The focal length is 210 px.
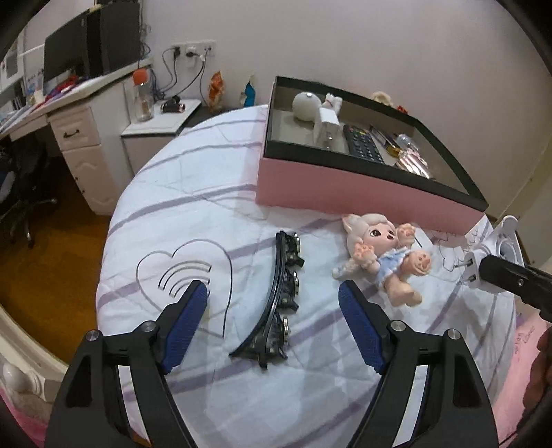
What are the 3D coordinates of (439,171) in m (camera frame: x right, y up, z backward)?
(0.268, 0.088, -0.252)

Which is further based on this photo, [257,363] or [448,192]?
[448,192]

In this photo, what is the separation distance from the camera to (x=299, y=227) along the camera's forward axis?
0.165 m

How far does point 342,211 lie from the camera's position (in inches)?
7.05

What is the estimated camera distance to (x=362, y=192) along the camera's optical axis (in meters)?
0.162

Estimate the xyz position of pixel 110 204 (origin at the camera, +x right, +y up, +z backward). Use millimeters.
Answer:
(-848, 118, -890)

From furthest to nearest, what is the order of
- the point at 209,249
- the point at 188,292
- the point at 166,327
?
the point at 209,249, the point at 188,292, the point at 166,327

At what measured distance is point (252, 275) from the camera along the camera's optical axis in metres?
0.134

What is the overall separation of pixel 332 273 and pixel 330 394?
3.27 inches

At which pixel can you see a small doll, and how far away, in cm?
(383, 255), 12.8 cm

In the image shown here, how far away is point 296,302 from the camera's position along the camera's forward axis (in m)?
0.127

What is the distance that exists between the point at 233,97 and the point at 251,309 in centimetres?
116.2

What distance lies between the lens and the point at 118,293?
0.109 m

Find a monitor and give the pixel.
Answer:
(69,59)

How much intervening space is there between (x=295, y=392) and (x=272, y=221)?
0.399ft

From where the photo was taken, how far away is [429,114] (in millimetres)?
936

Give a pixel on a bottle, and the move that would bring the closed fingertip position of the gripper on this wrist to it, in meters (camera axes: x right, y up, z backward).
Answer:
(143,100), offset (-0.582, 0.612, -0.587)

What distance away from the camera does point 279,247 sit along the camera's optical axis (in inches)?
5.68

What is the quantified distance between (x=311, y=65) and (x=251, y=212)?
1071mm

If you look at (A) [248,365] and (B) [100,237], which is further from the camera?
(B) [100,237]
